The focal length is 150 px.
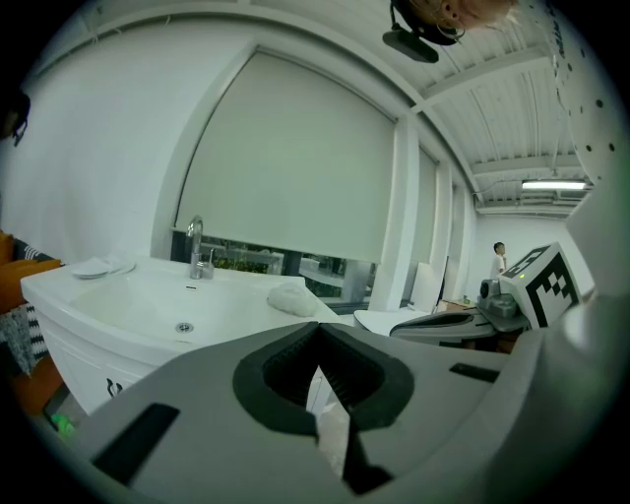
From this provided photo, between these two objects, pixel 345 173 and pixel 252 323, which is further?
pixel 345 173

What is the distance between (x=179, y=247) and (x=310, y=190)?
907 mm

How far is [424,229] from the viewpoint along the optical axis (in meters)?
1.688

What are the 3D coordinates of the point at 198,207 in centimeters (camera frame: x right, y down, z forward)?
(-65.7, -22.6, 66.9)

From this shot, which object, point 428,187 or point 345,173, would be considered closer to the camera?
point 345,173

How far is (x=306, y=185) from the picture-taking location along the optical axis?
3.058 ft

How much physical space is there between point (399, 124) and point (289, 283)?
2.006 metres

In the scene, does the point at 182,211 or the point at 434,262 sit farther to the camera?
the point at 434,262

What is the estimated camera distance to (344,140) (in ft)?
3.347

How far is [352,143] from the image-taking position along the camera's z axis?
106.1cm

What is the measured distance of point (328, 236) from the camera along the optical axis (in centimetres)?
104.2

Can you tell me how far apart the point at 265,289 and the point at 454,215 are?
3412 mm

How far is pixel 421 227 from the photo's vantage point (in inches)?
64.80

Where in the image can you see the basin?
(166, 305)

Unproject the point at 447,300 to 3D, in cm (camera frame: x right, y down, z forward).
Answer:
(160.0, 65.1, 143.0)

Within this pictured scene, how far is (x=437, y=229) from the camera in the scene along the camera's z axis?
1789 millimetres

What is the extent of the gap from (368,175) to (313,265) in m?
1.105

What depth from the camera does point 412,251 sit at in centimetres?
158.6
